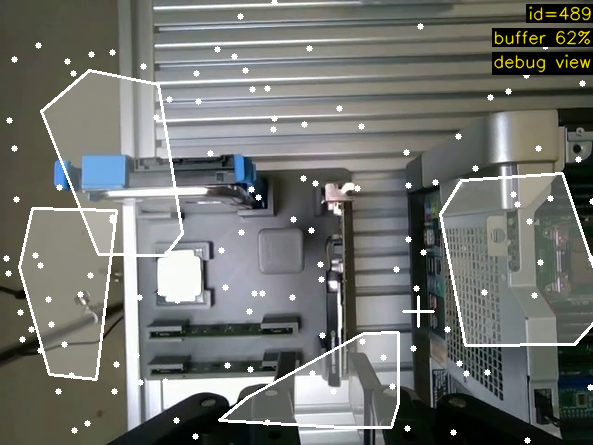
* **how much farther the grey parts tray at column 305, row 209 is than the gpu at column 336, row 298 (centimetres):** 8.2
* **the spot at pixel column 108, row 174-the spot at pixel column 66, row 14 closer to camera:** spot at pixel column 108, row 174
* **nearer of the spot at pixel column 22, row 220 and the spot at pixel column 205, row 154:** spot at pixel column 205, row 154
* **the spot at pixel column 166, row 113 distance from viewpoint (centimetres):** 37.8
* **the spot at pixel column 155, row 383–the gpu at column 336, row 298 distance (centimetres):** 22.3
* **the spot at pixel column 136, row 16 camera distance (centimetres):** 37.8
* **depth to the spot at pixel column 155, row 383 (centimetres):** 37.3
